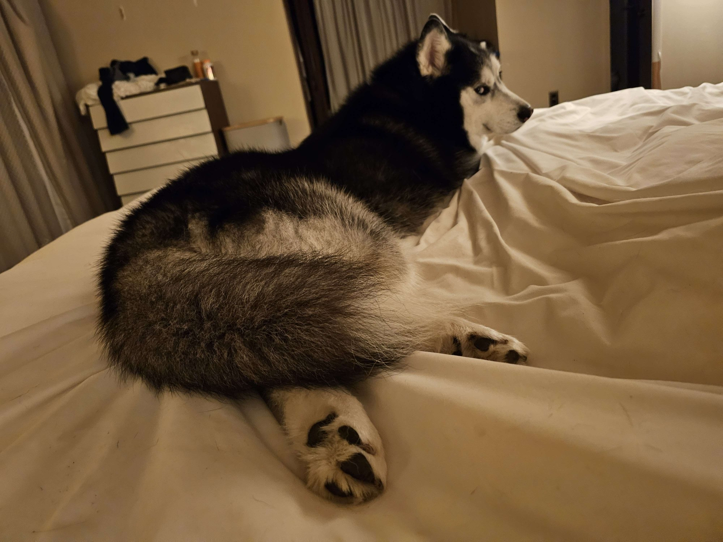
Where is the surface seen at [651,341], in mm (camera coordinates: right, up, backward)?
(424, -103, -593)

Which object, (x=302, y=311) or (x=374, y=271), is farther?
(x=374, y=271)

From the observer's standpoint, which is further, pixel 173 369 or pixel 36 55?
pixel 36 55

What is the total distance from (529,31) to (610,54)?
2.77 feet

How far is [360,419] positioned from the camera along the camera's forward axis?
54 cm

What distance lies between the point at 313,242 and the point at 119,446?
507mm

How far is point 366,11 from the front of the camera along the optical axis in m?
4.25

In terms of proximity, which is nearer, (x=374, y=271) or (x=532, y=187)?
(x=374, y=271)

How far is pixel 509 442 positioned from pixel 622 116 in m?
1.77

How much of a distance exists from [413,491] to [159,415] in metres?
0.39

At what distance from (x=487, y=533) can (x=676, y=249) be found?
58cm

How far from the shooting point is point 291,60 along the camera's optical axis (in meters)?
4.38

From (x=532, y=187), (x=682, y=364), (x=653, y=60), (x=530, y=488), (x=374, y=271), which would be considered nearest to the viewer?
(x=530, y=488)

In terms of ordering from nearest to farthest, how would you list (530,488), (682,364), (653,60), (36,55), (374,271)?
1. (530,488)
2. (682,364)
3. (374,271)
4. (653,60)
5. (36,55)

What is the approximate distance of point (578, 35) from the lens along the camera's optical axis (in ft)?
11.6

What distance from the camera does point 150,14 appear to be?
4242mm

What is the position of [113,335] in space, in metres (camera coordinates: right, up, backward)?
(-0.45, -0.12, -0.73)

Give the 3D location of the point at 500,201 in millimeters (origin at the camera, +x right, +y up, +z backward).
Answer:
(432, 217, -1261)

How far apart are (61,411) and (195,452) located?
11.4 inches

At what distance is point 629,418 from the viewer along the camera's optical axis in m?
0.45

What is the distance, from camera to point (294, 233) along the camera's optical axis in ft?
2.92

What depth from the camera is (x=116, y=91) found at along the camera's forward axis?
370 cm

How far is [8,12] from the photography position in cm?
338
